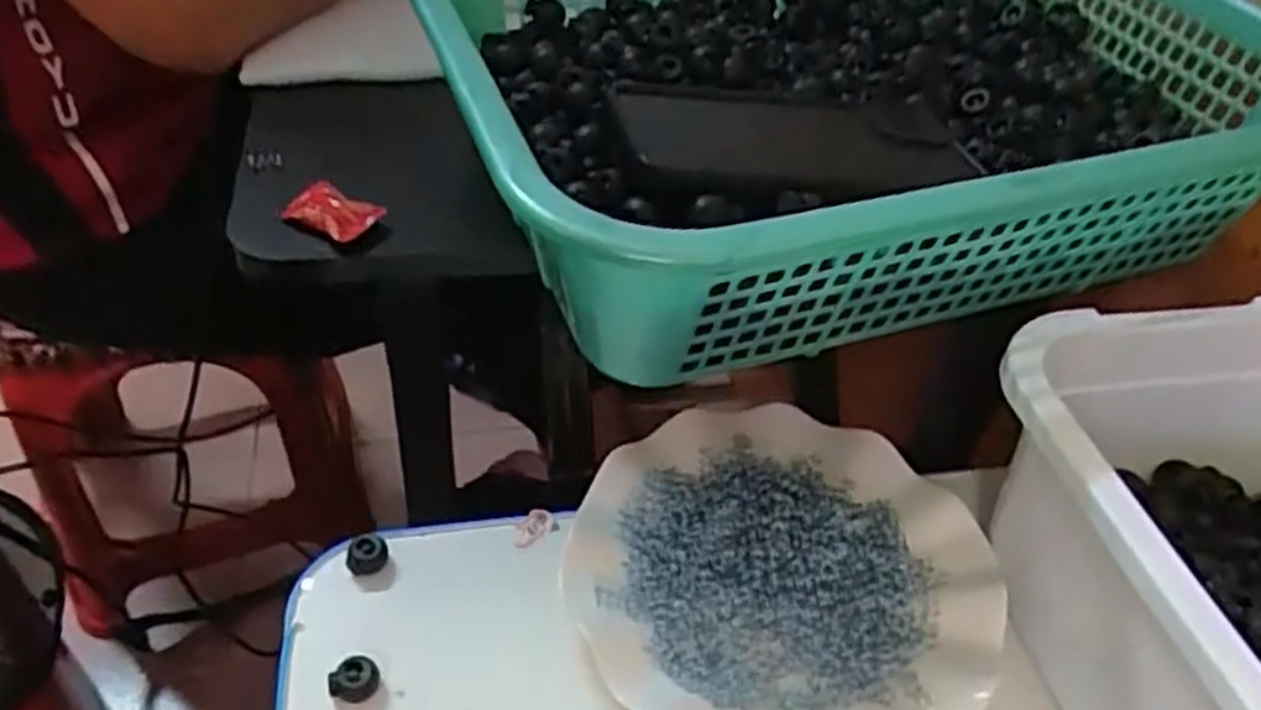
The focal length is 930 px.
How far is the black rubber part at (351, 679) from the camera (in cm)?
37.5
